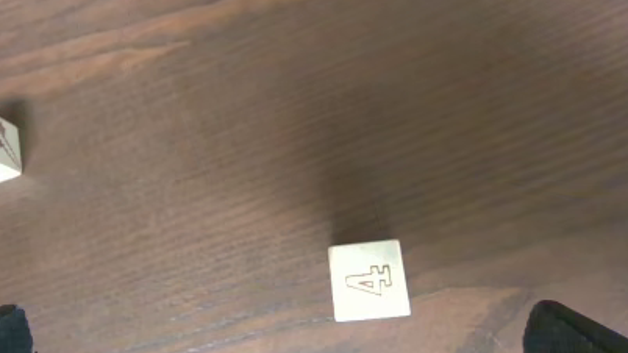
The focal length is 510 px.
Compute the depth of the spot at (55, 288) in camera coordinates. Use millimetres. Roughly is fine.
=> 248
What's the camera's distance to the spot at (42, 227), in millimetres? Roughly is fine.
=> 257
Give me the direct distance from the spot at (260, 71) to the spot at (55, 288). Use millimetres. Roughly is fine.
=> 155
